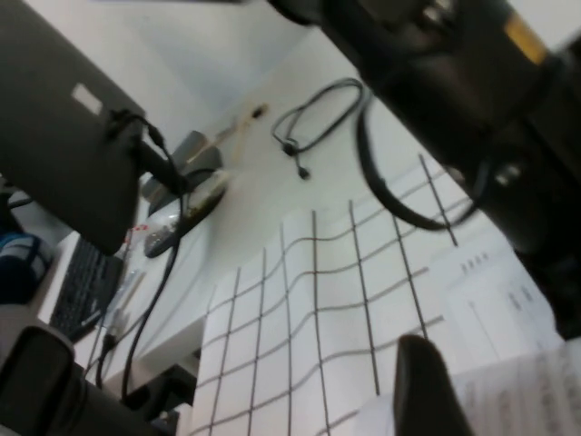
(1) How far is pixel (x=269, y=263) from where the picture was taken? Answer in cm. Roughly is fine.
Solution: 56 cm
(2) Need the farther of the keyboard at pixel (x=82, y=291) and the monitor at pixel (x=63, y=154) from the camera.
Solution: the keyboard
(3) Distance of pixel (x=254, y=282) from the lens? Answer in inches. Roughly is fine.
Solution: 22 in
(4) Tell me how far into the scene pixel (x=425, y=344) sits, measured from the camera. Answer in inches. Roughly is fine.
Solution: 4 in
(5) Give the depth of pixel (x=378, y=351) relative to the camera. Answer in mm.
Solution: 375 mm
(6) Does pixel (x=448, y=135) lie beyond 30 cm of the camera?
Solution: no
